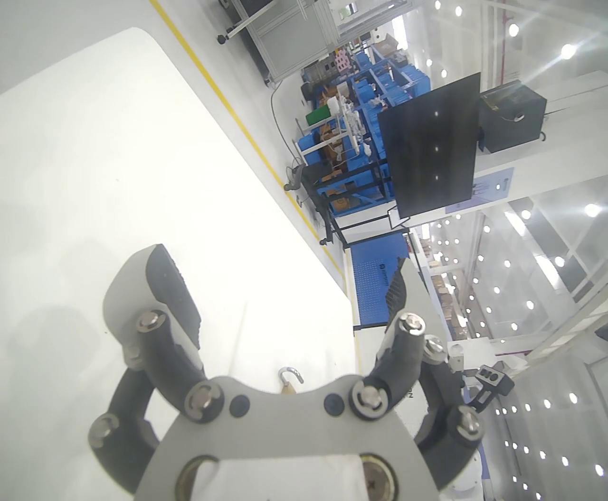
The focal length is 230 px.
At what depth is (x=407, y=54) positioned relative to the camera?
4.372 meters

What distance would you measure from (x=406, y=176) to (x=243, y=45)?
7.758 feet

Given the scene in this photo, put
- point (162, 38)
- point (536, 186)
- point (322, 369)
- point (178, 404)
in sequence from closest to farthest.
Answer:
point (178, 404), point (322, 369), point (162, 38), point (536, 186)

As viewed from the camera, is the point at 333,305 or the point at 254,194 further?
the point at 333,305

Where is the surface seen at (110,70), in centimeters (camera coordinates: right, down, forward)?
(-20.8, -20.4, 23.5)

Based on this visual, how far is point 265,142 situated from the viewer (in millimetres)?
2352

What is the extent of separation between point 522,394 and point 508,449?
1171 mm

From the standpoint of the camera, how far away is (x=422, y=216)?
3.527 metres

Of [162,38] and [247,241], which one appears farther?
[162,38]

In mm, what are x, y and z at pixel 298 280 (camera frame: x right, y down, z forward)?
(7, 70, 550)

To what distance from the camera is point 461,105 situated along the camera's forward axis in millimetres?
1986

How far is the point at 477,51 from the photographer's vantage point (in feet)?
11.088

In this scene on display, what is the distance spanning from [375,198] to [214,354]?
11.196ft

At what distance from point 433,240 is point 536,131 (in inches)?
131.94

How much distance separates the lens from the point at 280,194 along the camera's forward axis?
92.41 inches

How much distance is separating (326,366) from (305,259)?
286 mm

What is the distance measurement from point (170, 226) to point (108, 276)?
0.296 feet

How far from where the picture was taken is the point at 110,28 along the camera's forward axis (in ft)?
3.380

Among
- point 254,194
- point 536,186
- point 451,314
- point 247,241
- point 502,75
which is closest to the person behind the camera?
point 247,241

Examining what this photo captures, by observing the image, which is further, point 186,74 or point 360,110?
point 360,110

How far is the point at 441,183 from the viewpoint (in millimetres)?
2574

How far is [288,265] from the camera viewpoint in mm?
521

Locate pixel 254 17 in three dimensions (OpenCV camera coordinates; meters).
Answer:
(-0.352, -2.039, 1.847)
